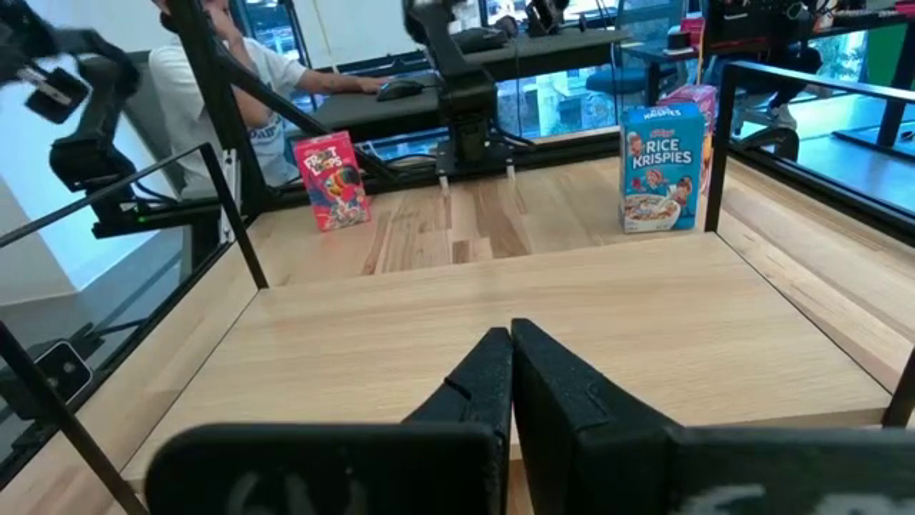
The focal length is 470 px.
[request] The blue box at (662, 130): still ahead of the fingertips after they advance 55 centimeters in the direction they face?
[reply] no
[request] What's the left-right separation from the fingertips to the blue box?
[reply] right by 18.0 centimeters
